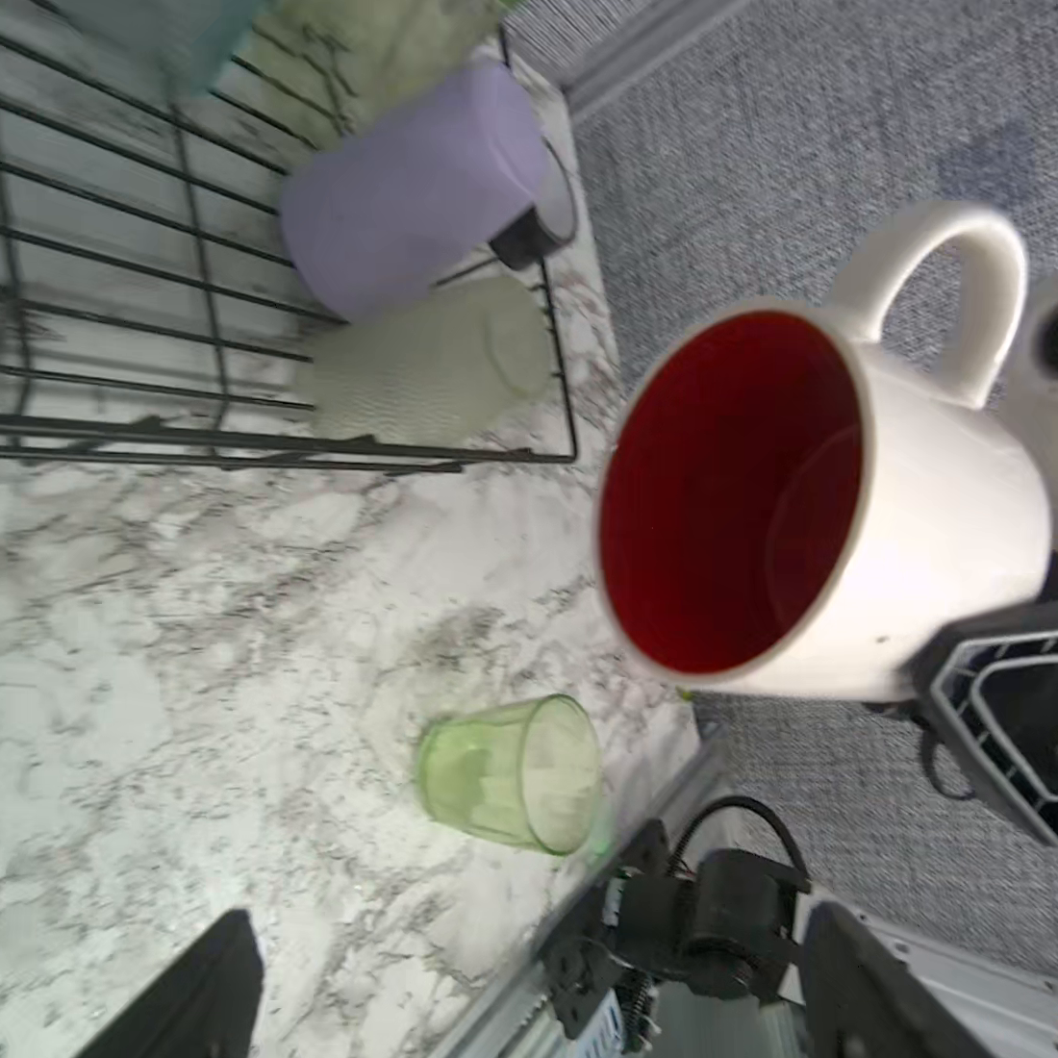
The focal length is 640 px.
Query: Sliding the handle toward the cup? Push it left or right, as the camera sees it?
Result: left
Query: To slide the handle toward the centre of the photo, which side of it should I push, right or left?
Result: right
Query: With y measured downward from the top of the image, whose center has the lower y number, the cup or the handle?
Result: the handle
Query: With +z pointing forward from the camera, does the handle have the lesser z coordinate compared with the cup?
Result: yes
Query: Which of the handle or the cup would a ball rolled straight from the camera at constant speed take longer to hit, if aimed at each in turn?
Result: the cup
